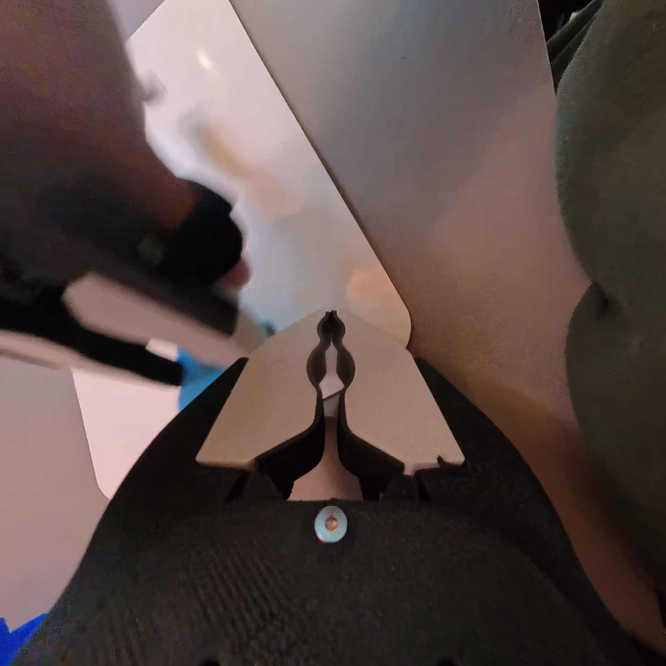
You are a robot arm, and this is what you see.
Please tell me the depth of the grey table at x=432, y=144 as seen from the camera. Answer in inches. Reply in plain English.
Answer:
Relative to the camera, the grey table at x=432, y=144 sits at a depth of 5.6 in.
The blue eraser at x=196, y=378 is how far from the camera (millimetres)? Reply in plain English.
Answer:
Measured from the camera, the blue eraser at x=196, y=378 is 148 mm away.
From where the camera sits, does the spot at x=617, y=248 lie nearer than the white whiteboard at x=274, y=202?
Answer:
Yes.
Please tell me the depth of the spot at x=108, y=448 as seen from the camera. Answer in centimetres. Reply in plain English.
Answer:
Seen from the camera, the spot at x=108, y=448 lies at a depth of 19.1 cm.
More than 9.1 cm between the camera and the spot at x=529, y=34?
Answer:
Yes.
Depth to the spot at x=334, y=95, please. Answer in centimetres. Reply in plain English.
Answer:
In this image, the depth of the spot at x=334, y=95 is roughly 16.2 cm.
